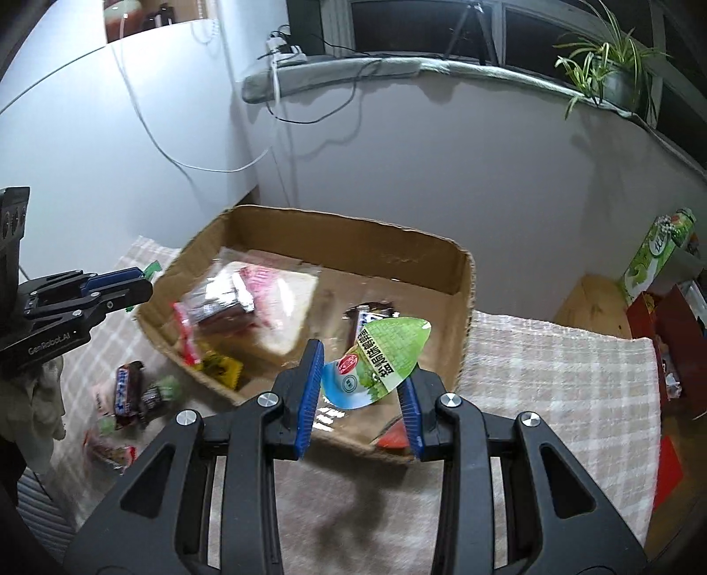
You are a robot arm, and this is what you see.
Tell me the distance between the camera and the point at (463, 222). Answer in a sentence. The estimated depth of the point at (463, 222) from the camera is 608 mm.
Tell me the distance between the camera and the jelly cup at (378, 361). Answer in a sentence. The range from the camera to the jelly cup at (378, 361) is 100 mm.
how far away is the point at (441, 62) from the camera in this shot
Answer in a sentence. The camera is separated from the point at (441, 62) by 369 mm.
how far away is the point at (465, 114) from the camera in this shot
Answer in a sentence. The picture puts the point at (465, 114) at a depth of 430 mm.
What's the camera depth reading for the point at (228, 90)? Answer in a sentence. Measured from the camera, the point at (228, 90) is 505 mm away.
